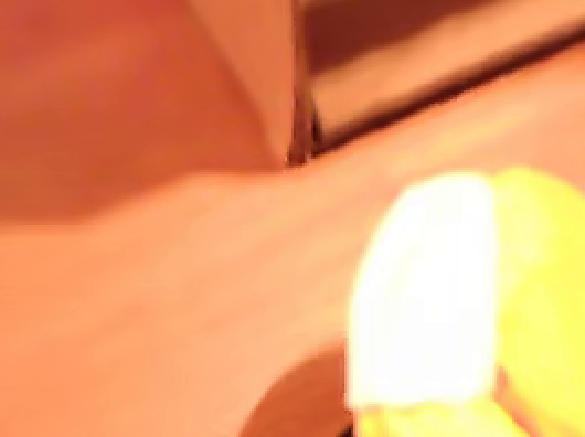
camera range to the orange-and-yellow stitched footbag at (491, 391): 90 millimeters
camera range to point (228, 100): 198 millimeters
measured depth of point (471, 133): 193 millimeters
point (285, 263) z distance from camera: 182 millimeters
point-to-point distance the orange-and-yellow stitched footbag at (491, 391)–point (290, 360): 86 millimeters
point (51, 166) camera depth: 192 millimeters
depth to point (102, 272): 182 millimeters
